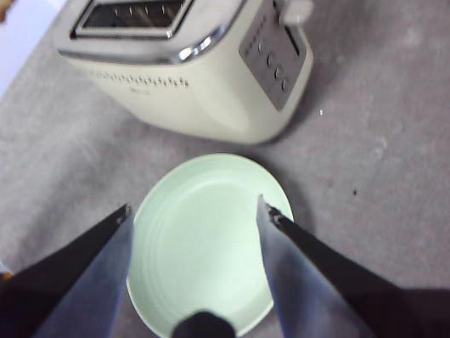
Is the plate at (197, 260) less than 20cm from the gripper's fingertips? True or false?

false

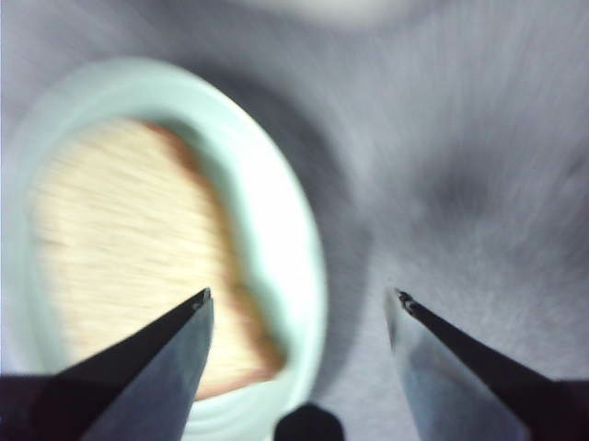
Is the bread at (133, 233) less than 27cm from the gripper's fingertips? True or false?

true

